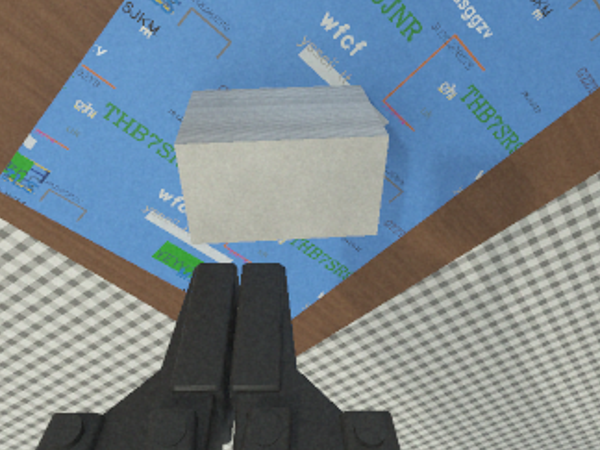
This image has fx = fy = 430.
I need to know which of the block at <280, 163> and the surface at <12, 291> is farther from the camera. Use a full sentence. Of the block at <280, 163> and the surface at <12, 291>, the one with the larger depth is the surface at <12, 291>.
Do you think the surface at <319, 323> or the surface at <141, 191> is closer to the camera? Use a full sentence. When the surface at <319, 323> and the surface at <141, 191> are compared by distance to the camera, the closer is the surface at <141, 191>.
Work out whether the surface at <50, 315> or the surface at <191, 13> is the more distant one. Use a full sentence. Between the surface at <50, 315> and the surface at <191, 13>, the object deeper in the scene is the surface at <50, 315>.
